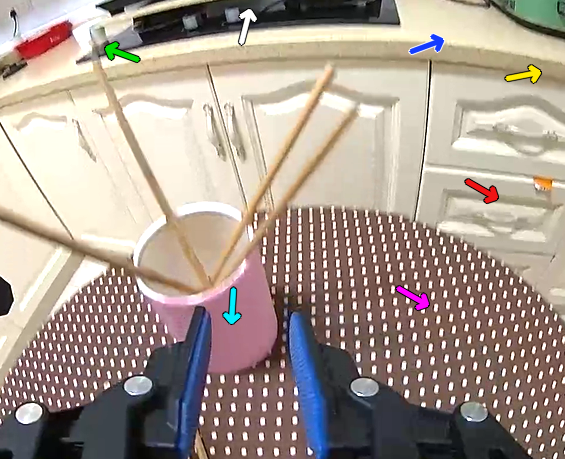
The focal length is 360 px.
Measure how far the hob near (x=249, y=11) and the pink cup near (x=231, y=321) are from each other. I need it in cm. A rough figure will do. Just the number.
67
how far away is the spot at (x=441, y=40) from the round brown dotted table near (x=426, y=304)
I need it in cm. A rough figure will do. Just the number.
43
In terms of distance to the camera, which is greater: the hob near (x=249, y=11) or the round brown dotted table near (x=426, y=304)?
hob
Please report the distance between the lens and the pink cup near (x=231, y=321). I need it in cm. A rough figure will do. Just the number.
22
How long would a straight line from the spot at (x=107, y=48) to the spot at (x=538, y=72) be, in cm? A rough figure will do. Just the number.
95
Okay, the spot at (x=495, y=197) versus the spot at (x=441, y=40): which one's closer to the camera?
spot at (x=441, y=40)
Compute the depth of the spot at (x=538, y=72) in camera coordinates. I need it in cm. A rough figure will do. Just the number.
45
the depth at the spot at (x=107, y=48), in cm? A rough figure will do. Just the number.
77
